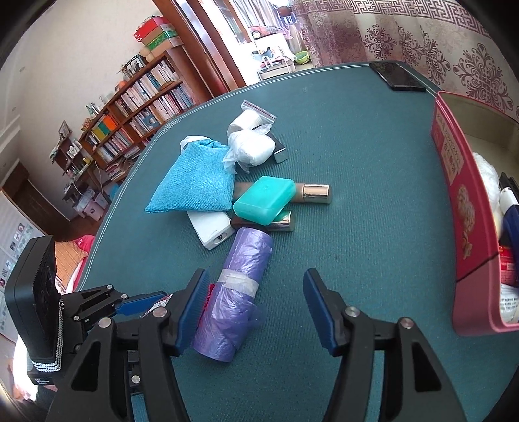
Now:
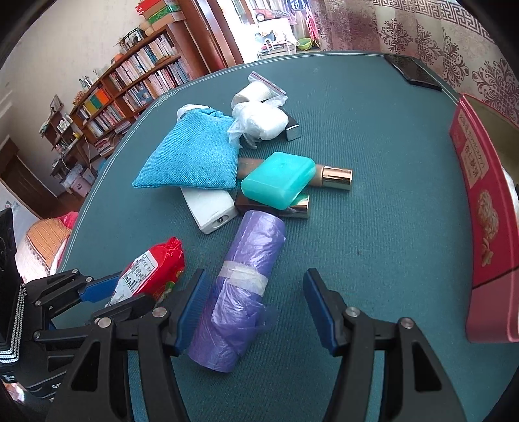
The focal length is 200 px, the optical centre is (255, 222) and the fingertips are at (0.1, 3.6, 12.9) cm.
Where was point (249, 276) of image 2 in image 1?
[241, 280]
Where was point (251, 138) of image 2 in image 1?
[245, 164]
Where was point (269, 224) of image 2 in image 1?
[257, 238]
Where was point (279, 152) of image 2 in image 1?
[265, 176]
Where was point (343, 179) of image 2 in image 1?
[321, 195]
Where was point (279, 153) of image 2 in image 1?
[265, 177]
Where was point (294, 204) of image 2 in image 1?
[280, 220]
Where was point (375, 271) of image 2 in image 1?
[352, 272]
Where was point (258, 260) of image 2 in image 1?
[248, 267]
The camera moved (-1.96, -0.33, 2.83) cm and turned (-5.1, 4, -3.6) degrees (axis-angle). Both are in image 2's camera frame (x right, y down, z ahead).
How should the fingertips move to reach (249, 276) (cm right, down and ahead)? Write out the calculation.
Same point in image 1: (241, 280)
Lens distortion: small
With the camera's turn undone = (241, 280) rotated by (5.1, -4, 3.6) degrees = (224, 260)
Disparity in x = 224 - 249 = -25 px
Pixels from centre = 224 - 255 = -31 px
Depth = (focal length · move right - pixels from centre · move ahead) / disparity = (200 · (-1.96) - (-31) · 2.83) / (-25) = (-392 - (-87.73)) / (-25) = -304.27 / (-25) = 12.2 cm
Right of the camera = (x - centre x) · depth / focal length = (249 - 255) · 12.2 / 200 = -0.4 cm
Down from the camera = (y - centre y) · depth / focal length = (276 - 222) · 12.2 / 200 = 3.3 cm
Offset = (right, down, depth) - fingertips = (-0.4, 3.3, 12.2) - (0.1, 3.6, 12.9) = (-0.5, -0.3, -0.7) cm
If I closed now, would that point be between the fingertips? yes
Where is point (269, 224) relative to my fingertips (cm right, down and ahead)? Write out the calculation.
Same point in image 1: (257, 238)
Lens distortion: small
With the camera's turn undone = (257, 238) rotated by (5.1, -4, 3.6) degrees = (243, 220)
Disparity in x = 243 - 269 = -26 px
Pixels from centre = 243 - 255 = -12 px
Depth = (focal length · move right - pixels from centre · move ahead) / disparity = (200 · (-1.96) - (-12) · 2.83) / (-26) = (-392 - (-33.96)) / (-26) = -358.04 / (-26) = 13.8 cm
Right of the camera = (x - centre x) · depth / focal length = (269 - 255) · 13.8 / 200 = 1.0 cm
Down from the camera = (y - centre y) · depth / focal length = (224 - 222) · 13.8 / 200 = 0.1 cm
Offset = (right, down, depth) - fingertips = (1.0, 0.1, 13.8) - (0.1, 3.6, 12.9) = (0.9, -3.5, 0.9) cm
If I closed now, would that point be between the fingertips? no
